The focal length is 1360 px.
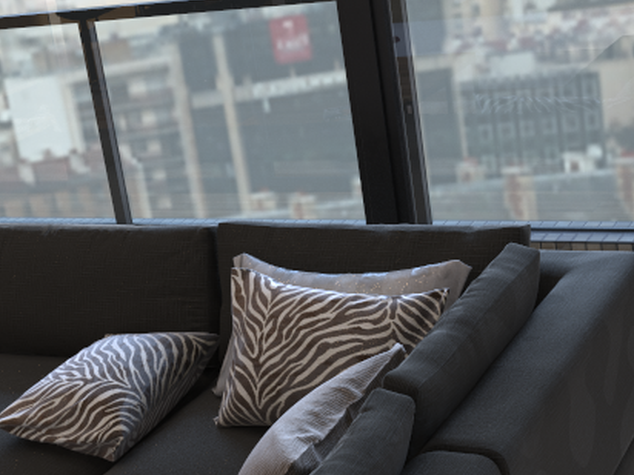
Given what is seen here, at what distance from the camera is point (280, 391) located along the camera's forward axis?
2.84 m

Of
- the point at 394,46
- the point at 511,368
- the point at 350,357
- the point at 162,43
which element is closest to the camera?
the point at 511,368

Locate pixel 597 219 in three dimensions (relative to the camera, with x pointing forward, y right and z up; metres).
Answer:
(3.48, 0.70, 0.05)

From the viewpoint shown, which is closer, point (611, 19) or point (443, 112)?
point (611, 19)

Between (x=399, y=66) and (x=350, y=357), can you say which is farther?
(x=399, y=66)

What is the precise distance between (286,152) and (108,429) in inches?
45.8

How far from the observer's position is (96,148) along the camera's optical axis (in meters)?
4.09

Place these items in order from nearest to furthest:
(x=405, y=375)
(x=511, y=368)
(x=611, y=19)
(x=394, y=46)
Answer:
(x=405, y=375) < (x=511, y=368) < (x=611, y=19) < (x=394, y=46)

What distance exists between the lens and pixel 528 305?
9.17 ft

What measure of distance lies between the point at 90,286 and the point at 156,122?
0.68 metres

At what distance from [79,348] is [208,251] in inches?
18.0

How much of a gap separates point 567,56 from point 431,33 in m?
0.35

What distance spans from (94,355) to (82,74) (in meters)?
1.18

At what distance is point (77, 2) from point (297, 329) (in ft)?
5.04

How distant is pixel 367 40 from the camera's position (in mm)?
3544

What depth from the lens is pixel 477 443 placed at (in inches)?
91.0

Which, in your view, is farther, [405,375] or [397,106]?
[397,106]

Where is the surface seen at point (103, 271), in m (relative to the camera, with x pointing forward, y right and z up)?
(3.46, -0.55, -0.09)

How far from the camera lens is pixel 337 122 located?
370cm

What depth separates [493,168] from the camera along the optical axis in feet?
11.6

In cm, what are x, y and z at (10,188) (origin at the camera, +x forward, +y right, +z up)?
(429, -98, 16)

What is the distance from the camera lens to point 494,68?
346cm

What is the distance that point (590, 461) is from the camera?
2707mm
